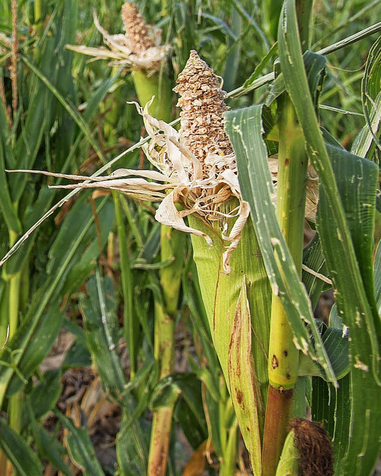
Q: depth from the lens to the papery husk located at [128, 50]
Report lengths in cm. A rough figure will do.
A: The papery husk located at [128, 50] sits 101 centimetres from the camera.
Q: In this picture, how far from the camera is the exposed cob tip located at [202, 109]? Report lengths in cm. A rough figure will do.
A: The exposed cob tip located at [202, 109] is at a depth of 64 centimetres.
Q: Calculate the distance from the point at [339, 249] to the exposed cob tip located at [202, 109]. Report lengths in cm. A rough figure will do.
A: The segment joining the point at [339, 249] and the exposed cob tip located at [202, 109] has a length of 19 centimetres.
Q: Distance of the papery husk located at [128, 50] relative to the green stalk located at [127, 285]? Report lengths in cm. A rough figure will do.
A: The estimated distance from the papery husk located at [128, 50] to the green stalk located at [127, 285] is 34 centimetres.
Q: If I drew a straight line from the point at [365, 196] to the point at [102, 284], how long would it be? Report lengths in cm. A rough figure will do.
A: The distance from the point at [365, 196] to the point at [102, 284] is 76 centimetres.
